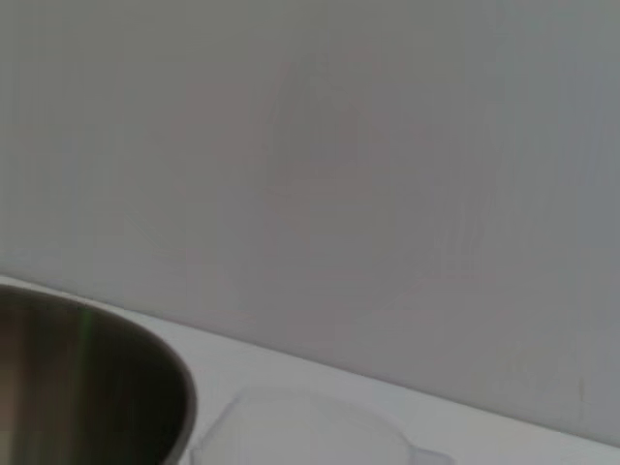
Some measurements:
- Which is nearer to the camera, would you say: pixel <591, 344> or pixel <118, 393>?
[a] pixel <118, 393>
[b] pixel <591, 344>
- [a] pixel <118, 393>
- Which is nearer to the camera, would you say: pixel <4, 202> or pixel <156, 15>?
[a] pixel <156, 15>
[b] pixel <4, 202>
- [a] pixel <156, 15>
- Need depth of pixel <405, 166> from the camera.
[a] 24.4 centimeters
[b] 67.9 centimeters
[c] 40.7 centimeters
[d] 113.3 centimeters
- [c] 40.7 centimeters
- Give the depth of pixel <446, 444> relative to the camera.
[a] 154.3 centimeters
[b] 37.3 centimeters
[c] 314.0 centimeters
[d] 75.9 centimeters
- [b] 37.3 centimeters
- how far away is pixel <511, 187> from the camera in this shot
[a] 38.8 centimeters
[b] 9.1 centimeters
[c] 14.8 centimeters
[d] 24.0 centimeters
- [a] 38.8 centimeters
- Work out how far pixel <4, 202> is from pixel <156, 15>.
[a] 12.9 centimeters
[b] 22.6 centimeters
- [b] 22.6 centimeters
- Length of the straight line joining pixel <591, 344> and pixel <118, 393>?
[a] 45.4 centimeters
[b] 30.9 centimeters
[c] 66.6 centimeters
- [b] 30.9 centimeters
